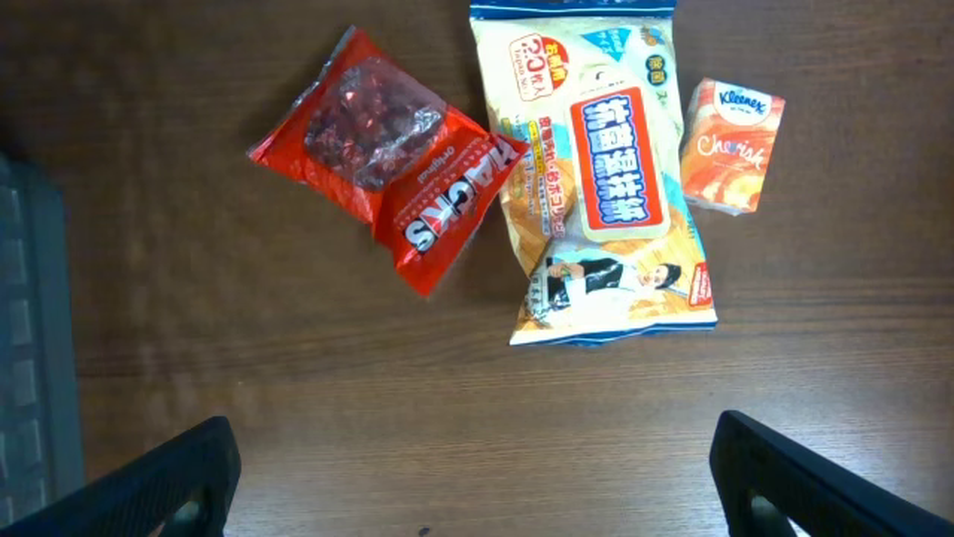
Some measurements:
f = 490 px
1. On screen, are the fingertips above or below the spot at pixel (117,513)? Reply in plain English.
The fingertips appear above the spot at pixel (117,513) in the 2D image.
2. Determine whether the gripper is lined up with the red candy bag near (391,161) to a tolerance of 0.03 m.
No.
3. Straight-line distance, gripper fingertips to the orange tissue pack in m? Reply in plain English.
0.282 m, roughly.
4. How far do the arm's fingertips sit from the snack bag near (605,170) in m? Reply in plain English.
About 0.231 m.
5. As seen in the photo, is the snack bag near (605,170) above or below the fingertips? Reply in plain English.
In the photo, the snack bag near (605,170) is above the fingertips.
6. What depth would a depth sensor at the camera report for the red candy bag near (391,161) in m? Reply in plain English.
Somewhere near 0.303 m.
